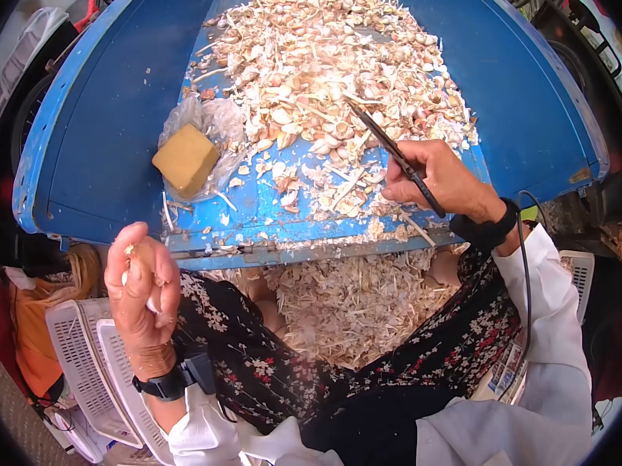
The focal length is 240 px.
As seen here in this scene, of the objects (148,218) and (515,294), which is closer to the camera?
(515,294)

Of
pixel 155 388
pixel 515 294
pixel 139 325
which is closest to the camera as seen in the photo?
pixel 139 325

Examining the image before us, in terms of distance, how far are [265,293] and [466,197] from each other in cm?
54.1

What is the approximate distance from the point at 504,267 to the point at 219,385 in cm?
40.7

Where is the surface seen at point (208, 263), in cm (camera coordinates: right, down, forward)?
(-15.1, 4.6, 32.9)

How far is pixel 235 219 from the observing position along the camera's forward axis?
341 mm

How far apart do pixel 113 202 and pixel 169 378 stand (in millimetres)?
224

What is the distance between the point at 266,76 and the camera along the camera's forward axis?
347 millimetres

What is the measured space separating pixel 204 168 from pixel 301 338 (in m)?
0.519

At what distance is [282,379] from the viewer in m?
0.313

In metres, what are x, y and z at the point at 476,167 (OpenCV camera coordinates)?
(0.313, -0.119, 0.360)

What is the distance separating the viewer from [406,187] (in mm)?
240

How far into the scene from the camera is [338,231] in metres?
0.337

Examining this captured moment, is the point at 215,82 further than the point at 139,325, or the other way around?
the point at 215,82

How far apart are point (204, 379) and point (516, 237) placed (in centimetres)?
39.1

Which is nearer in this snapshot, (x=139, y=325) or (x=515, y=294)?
(x=139, y=325)

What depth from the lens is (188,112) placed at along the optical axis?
321 mm

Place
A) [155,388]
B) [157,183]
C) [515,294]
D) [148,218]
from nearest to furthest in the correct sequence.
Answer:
[155,388], [515,294], [148,218], [157,183]

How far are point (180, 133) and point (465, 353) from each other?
22.44 inches

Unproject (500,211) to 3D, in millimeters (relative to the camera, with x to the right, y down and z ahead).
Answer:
(203, -20, 195)

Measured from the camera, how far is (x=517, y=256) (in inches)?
7.70

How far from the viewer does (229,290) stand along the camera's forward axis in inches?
13.78

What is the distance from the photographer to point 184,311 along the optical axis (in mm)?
258
